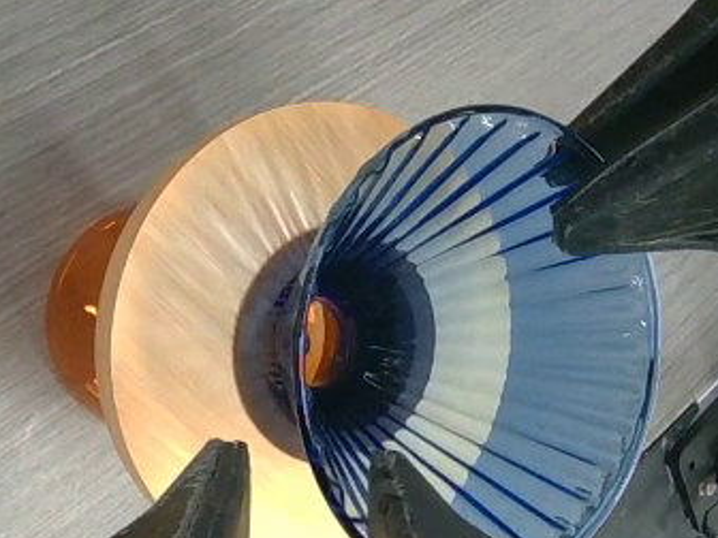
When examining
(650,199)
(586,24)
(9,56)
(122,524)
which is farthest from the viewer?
(586,24)

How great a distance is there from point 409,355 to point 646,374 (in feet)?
0.20

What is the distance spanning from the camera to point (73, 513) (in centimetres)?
31.3

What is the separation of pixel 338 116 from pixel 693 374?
406 mm

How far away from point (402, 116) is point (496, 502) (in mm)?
244

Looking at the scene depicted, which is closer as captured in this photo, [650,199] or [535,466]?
[650,199]

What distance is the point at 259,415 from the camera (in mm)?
199

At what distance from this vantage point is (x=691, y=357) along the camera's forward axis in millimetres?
535

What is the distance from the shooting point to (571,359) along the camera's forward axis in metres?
0.20

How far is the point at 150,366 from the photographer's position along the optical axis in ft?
0.60

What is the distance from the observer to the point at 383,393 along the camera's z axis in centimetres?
22.1

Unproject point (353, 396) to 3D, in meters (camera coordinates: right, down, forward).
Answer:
(-0.001, 0.034, 0.222)

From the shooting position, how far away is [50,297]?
0.31 metres

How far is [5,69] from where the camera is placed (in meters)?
0.30

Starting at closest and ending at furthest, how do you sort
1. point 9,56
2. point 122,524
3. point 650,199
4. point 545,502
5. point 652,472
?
point 650,199
point 545,502
point 9,56
point 122,524
point 652,472

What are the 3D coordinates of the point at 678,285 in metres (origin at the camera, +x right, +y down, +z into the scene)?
(0.196, 0.011, 0.524)

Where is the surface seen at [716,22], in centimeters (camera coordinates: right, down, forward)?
(6.5, -4.4, 16.0)

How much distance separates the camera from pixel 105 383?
0.18 meters

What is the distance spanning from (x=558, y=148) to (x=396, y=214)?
40mm

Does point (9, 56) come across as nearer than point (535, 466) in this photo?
No

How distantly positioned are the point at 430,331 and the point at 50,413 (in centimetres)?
16.5

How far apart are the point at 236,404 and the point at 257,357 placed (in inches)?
0.48

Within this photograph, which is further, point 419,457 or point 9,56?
point 9,56
